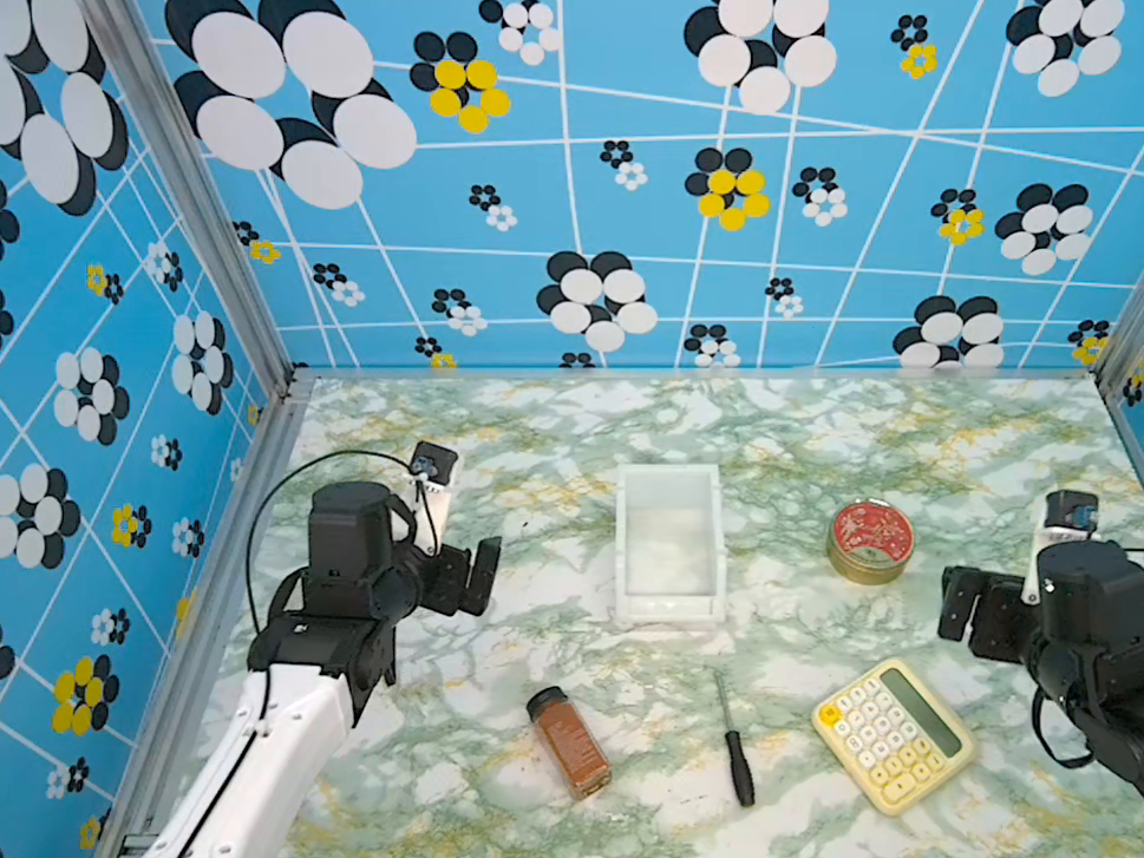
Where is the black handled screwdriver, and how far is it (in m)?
(743, 781), 0.856 m
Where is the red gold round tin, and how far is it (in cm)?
(869, 542), 100.4 cm
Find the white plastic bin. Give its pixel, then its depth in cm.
(668, 518), 106.9 cm
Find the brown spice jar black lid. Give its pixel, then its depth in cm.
(586, 773), 84.1 cm
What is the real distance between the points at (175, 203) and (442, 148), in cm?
31.8
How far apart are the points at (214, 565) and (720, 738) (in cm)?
66.4
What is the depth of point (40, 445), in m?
0.786
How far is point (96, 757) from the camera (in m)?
0.859
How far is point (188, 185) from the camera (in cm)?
100.2
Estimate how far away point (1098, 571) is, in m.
0.569
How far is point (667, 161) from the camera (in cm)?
102.1
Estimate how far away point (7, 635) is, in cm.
75.2
